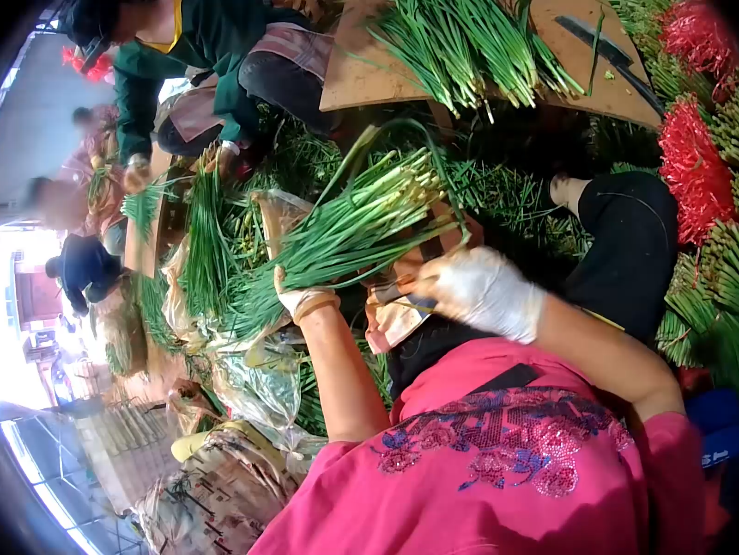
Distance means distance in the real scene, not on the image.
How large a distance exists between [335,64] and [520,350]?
0.623m

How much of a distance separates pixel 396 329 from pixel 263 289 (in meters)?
0.274

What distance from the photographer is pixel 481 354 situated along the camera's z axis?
12.66 inches

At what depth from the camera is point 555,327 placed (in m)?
0.266

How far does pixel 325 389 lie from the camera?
1.199 ft

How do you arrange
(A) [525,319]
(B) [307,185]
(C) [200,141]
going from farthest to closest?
1. (B) [307,185]
2. (C) [200,141]
3. (A) [525,319]

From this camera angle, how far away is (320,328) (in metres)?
0.387

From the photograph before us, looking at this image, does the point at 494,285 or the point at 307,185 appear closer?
the point at 494,285

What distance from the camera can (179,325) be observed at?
2.379 feet

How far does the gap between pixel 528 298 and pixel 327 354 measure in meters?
0.265

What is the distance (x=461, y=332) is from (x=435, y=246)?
13.3cm

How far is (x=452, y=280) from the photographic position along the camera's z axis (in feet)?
0.986

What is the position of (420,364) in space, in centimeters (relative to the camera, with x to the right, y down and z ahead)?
(7.2, 12.3, 38.5)

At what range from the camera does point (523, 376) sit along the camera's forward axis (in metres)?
0.250

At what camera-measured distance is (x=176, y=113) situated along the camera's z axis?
648mm

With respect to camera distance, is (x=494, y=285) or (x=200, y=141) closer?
(x=494, y=285)

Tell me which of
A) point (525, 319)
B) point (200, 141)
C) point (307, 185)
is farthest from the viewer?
point (307, 185)

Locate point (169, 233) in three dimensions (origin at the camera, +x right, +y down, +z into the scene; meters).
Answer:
(-1.251, -0.273, 1.435)

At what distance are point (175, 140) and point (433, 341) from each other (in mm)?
930

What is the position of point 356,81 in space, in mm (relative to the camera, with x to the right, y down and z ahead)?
(-29, -384, 461)

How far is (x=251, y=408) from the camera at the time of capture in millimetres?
618

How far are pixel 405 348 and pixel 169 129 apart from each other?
0.936 meters
